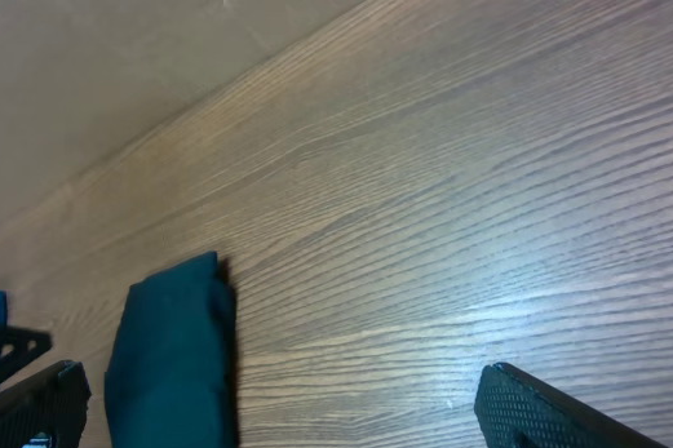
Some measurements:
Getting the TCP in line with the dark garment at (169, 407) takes 123 millimeters left and 291 millimeters down.
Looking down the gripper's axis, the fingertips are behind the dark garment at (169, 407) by 260 millimeters.
